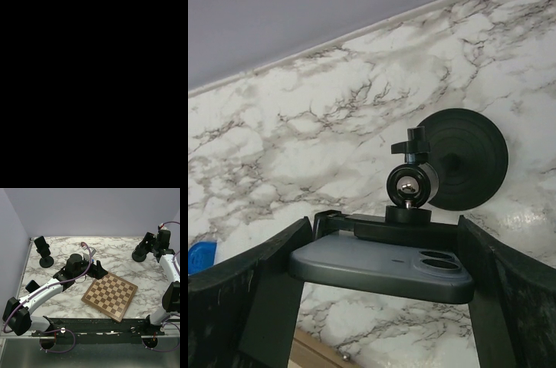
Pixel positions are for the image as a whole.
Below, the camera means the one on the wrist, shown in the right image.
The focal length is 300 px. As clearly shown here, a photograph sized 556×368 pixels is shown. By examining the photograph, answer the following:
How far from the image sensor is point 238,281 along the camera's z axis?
0.09m

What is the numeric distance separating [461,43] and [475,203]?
0.20m

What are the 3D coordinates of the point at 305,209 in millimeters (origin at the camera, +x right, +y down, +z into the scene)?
(-88, 35, 413)

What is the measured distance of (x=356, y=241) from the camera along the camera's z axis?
0.502 feet

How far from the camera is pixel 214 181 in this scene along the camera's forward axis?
479 mm

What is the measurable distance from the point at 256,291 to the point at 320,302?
314 millimetres

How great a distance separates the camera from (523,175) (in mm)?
320

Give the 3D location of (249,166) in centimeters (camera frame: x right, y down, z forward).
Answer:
(-18.1, -2.7, 45.9)

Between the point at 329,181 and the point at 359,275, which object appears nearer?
the point at 359,275

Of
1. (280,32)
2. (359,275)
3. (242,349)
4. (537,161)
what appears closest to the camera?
(242,349)

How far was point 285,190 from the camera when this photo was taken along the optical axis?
0.43 m

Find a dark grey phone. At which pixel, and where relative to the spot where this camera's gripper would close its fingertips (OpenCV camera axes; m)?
[380, 268], offset (-0.003, 0.011, -0.036)

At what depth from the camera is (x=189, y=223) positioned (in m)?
0.48

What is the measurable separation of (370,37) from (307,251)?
1.224 ft

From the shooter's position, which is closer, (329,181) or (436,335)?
(436,335)

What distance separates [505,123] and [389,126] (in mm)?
140

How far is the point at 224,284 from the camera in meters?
0.08

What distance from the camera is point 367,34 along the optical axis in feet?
1.38

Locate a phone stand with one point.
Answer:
(410, 185)
